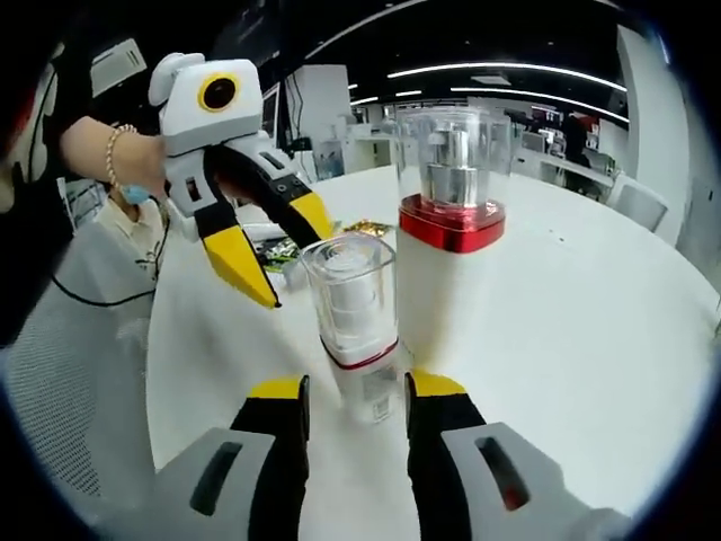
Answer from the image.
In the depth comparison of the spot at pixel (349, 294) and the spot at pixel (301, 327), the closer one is the spot at pixel (349, 294).
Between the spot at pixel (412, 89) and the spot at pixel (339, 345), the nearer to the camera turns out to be the spot at pixel (339, 345).
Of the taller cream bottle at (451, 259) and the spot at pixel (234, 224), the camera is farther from the spot at pixel (234, 224).
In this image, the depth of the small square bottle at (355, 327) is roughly 7.7 centimeters.
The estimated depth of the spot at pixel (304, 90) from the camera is 345.9 centimeters.
